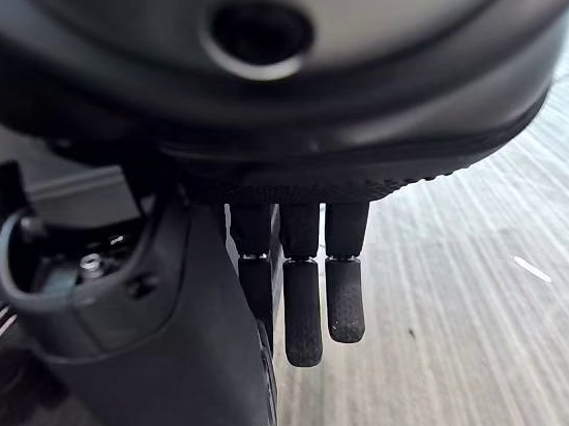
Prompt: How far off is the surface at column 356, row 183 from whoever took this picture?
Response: Depth: 7.6 cm.

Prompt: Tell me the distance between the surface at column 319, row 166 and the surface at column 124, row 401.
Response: Approximately 6.0 cm.

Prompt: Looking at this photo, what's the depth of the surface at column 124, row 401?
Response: I'd say 5.8 cm.

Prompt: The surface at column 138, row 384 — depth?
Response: 5.7 cm, roughly.

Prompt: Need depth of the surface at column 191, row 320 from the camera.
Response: Maybe 6.1 cm.

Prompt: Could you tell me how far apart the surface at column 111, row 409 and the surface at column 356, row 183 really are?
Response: approx 7.1 cm

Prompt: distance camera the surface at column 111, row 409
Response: Looks like 5.8 cm.

